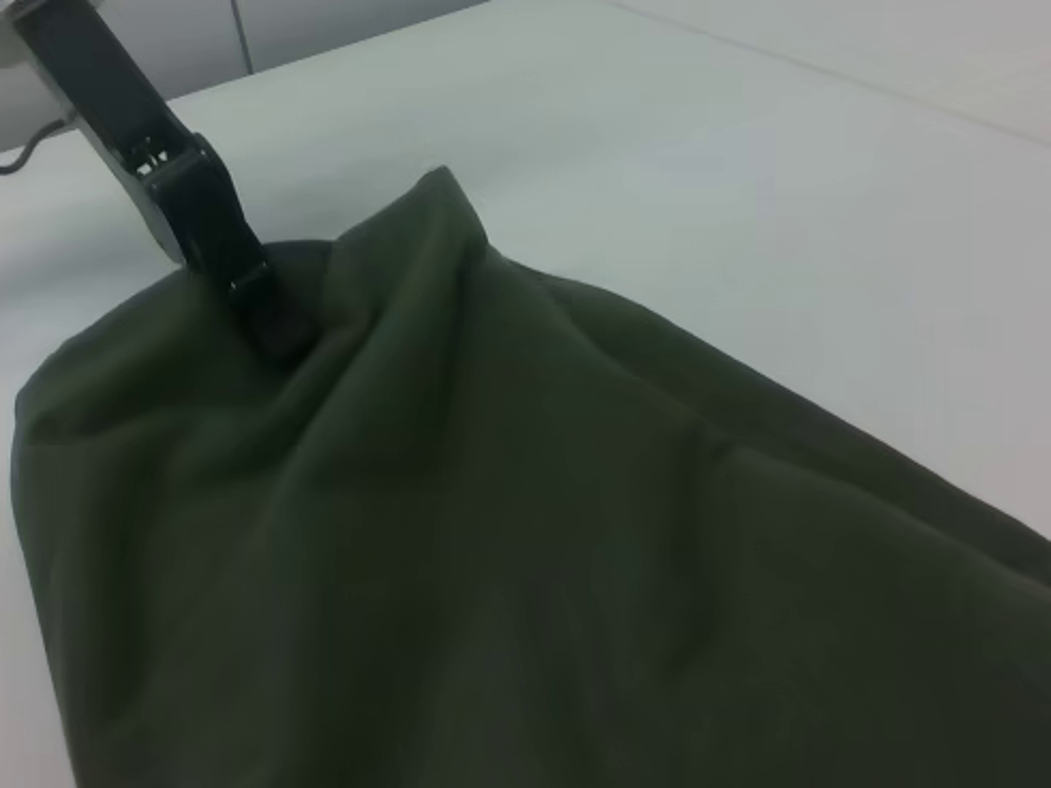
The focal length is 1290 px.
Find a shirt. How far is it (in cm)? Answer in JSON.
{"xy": [538, 508], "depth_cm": 38.4}
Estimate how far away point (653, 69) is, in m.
0.72
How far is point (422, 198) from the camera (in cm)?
60.2
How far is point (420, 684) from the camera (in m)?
0.34
